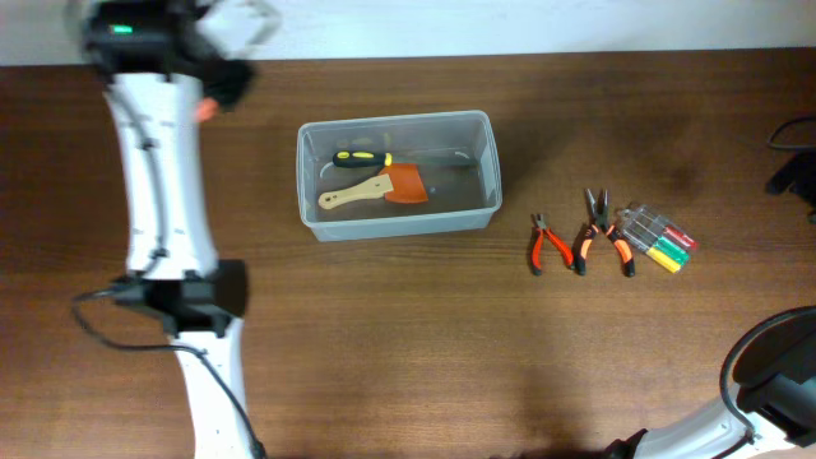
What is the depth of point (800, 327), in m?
0.477
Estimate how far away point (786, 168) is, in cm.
71.9
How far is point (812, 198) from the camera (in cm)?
69.2
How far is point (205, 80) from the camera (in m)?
0.628
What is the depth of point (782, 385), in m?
0.489
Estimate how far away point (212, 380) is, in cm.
62.1
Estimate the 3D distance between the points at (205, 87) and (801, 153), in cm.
72.4
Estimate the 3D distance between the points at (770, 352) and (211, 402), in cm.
54.5
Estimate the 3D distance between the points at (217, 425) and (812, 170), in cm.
75.3
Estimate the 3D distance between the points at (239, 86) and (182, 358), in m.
0.310
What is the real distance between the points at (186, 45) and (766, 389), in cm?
58.0
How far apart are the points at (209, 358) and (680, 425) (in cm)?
51.4
